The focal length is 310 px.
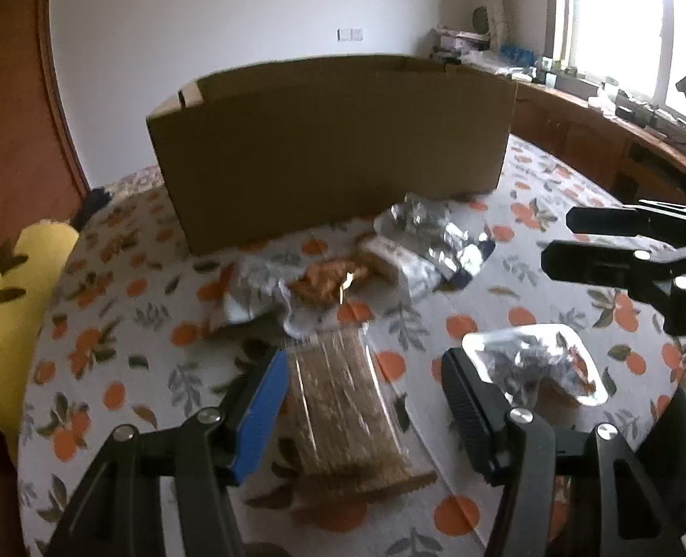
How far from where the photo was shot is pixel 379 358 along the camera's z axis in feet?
0.556

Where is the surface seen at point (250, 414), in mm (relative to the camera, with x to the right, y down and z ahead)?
(-26, 37, 78)

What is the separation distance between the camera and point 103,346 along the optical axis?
178mm

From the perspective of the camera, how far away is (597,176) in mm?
994

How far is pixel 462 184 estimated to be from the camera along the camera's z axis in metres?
0.278

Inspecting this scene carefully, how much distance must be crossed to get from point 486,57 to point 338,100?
1966 millimetres

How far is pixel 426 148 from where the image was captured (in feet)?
0.779

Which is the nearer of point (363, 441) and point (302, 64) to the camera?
point (363, 441)

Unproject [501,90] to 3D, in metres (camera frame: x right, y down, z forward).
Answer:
(0.136, -0.166, 0.212)

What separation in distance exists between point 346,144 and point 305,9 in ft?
6.342

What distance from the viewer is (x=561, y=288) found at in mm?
196

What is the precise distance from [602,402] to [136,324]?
313 mm

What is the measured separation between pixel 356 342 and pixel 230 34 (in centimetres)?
201.0

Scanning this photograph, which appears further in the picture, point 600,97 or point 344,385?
point 600,97

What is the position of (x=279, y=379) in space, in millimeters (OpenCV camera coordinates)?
(-23, 35, 105)

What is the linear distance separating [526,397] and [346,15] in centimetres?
217.6

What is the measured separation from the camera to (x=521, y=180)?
32.0 cm

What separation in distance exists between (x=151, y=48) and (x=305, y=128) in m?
1.940

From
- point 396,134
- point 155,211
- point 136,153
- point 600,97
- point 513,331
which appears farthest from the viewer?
point 136,153

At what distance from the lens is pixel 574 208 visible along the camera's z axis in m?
0.162

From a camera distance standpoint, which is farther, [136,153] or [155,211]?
[136,153]

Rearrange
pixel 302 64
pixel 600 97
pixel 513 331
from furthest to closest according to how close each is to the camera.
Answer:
1. pixel 600 97
2. pixel 302 64
3. pixel 513 331

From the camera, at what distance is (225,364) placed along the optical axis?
17.0cm
